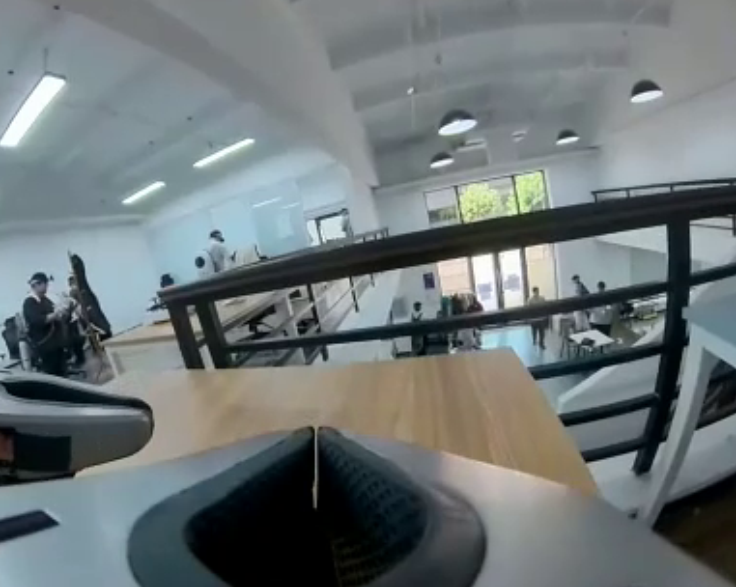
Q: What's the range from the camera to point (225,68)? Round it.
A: The camera is 1.3 metres from point (225,68).
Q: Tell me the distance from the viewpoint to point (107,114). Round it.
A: Maybe 2.6 metres.
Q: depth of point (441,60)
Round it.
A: 3.7 metres or so.
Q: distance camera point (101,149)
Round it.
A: Estimated at 3.2 metres.
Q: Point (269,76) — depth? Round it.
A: It's roughly 1.7 metres from the lens.
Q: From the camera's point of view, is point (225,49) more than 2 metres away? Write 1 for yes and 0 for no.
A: 0
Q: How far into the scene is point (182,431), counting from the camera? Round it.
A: Approximately 0.5 metres.
